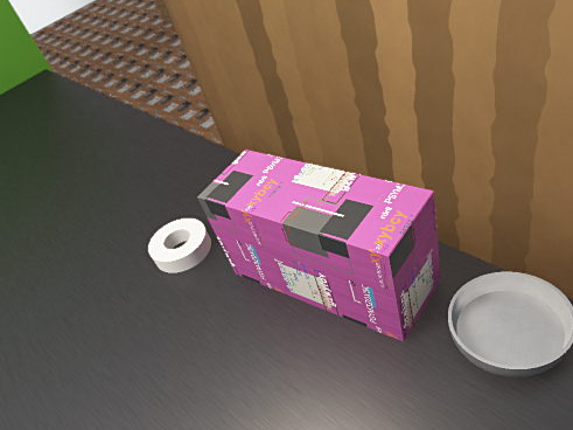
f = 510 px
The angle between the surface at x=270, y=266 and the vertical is 0 deg.
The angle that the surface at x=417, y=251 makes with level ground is 90 deg.
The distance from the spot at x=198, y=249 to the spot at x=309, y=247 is 0.190 meters.
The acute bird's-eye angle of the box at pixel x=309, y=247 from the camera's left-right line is 36 deg.
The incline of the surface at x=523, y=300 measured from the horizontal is 0 deg.
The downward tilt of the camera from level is 39 deg.
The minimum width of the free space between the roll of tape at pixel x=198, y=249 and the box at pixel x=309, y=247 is 0.052 meters.
